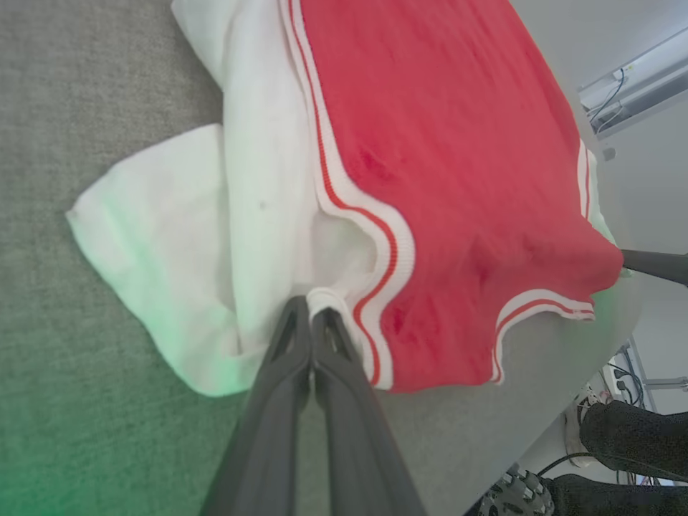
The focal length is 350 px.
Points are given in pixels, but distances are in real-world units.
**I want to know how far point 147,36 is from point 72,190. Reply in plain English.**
It's about 5.6cm.

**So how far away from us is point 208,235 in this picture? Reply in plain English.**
About 10.3cm from the camera.

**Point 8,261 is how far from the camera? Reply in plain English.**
It's roughly 7.6cm from the lens.

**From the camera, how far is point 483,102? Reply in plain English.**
Somewhere near 23.1cm.

